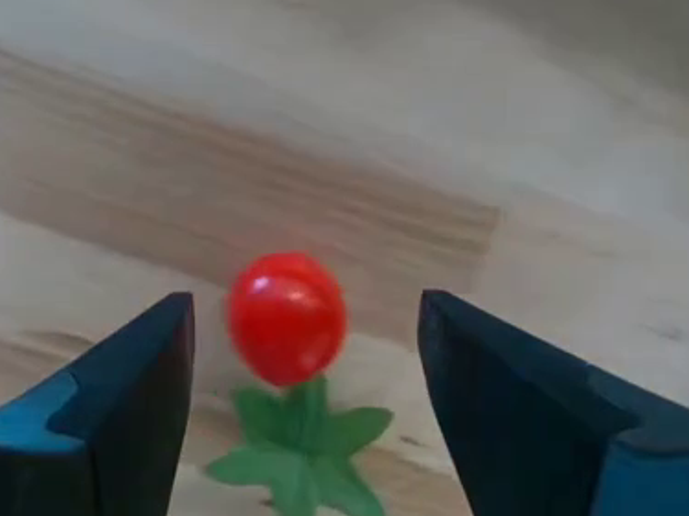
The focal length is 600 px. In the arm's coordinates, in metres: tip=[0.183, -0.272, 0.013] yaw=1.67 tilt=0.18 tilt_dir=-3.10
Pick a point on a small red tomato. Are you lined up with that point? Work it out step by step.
Small red tomato: pixel (285, 292)
Where the gripper would land: (309, 298)
Offset right in the image ≈ -0.004 m
Offset up in the image ≈ 0.001 m
Image right, in the arm's axes = (cos(yaw), sin(yaw)) = (cos(1.67), sin(1.67)) = (-0.099, 0.995)
Image up, in the arm's axes = (-sin(yaw), cos(yaw)) = (-0.995, -0.099)
Move = offset right × image right + offset up × image up = -0.004 × (-0.099, 0.995) + 0.001 × (-0.995, -0.099) = (-0.001, -0.004) m
Target = tip + move = (0.183, -0.272) + (-0.001, -0.004) = (0.182, -0.276) m
Length of the move = √((-0.001)² + (-0.004)²) = 0.004 m
Lined up (within 0.02 m)? 0.004 < 0.02, so yes
